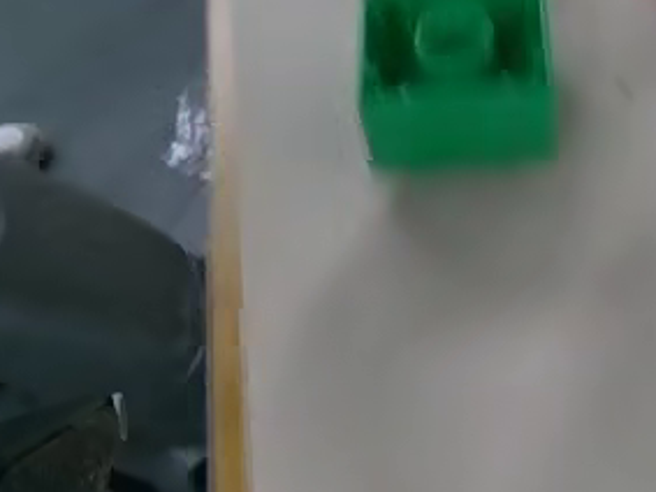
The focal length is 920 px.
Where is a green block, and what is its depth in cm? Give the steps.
Pixel: (453, 61)
Endpoints: (362, 73), (549, 59)
Size in pixels = sqrt((549 - 362)^2 + (73 - 59)^2) = 188 px
Actual size ≈ 3.4 cm
Distance = focal length * actual size / size in pixels = 920 * 3.4 / 188 = 16.6 cm
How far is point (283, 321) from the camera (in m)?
0.168
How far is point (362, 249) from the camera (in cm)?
17.4
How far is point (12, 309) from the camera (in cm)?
34.6
